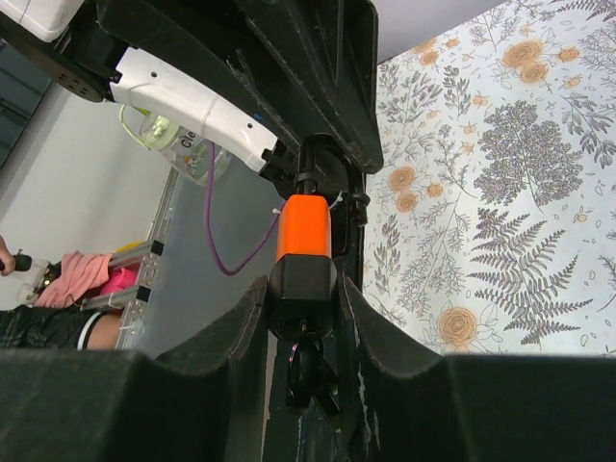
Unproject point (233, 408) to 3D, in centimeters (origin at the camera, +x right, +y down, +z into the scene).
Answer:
(-1.3, 2.9, 6.4)

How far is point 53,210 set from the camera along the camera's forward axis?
211.3 cm

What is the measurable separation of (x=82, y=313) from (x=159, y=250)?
245 mm

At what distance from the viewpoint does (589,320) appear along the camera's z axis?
325 mm

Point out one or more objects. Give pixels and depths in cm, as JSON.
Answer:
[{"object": "dark key", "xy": [310, 376], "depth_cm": 11.3}]

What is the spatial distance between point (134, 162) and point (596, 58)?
2590mm

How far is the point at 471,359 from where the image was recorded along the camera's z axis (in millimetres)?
34

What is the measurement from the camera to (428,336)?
403mm

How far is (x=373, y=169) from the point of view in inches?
6.40

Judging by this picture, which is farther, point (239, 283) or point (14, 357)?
point (239, 283)

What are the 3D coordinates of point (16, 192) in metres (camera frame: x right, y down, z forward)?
(-1.558, -0.226, 1.998)

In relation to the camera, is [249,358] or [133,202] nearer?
[249,358]

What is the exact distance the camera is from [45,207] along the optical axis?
2088 mm

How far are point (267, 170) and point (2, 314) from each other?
35.23 inches

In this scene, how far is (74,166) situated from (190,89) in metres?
2.204

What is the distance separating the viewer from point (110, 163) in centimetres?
239.3

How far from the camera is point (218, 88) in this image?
6.52 inches

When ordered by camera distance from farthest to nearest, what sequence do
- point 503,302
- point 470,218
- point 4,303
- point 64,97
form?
point 64,97 → point 4,303 → point 470,218 → point 503,302
